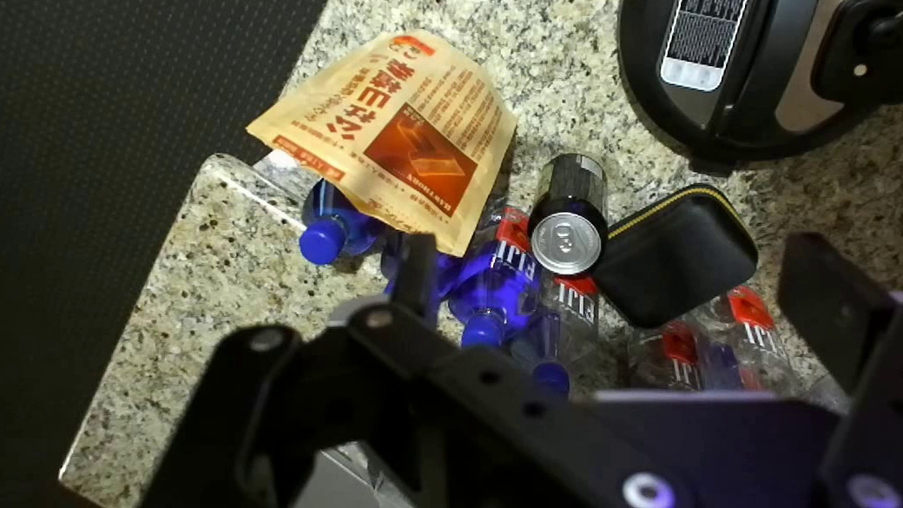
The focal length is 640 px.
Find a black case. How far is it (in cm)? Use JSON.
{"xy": [678, 259], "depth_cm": 58.7}
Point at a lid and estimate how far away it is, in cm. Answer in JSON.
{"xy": [323, 235], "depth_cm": 47.1}
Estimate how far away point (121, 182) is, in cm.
165.6
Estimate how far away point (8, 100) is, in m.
1.605
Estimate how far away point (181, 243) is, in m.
0.580
